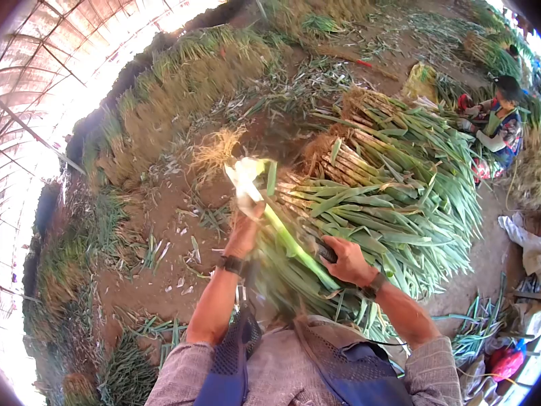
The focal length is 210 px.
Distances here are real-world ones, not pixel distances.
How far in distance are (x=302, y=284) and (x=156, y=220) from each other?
1883mm

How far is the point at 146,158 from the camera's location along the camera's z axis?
89.69 inches

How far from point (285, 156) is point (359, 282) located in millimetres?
1460

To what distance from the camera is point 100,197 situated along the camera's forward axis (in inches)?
84.69

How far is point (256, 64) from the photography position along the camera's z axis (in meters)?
2.278

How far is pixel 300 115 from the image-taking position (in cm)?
189.9

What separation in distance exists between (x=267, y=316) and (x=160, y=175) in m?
1.984

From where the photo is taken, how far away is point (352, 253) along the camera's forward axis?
440mm

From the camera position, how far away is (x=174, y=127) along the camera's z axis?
2327mm

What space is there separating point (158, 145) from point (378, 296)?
277.1 centimetres

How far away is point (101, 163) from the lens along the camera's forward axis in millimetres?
2038

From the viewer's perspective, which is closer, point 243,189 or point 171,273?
point 243,189

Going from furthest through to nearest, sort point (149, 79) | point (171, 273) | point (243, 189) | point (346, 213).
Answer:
point (149, 79) > point (171, 273) > point (346, 213) > point (243, 189)

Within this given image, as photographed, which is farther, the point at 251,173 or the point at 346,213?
the point at 346,213

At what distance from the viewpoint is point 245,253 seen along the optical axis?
0.469 m

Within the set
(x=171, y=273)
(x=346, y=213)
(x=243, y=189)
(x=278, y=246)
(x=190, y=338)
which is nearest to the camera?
(x=190, y=338)

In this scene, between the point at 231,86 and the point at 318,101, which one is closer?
the point at 318,101

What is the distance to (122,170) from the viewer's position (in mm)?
2140

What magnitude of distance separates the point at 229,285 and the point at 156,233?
1956mm

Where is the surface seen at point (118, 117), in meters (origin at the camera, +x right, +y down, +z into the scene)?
(-1.913, -1.089, 1.941)

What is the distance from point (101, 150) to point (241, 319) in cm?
292.5

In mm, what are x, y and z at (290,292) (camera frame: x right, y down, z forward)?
(83, 365, 792)

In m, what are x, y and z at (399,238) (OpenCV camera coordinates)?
(0.404, 0.109, 0.552)
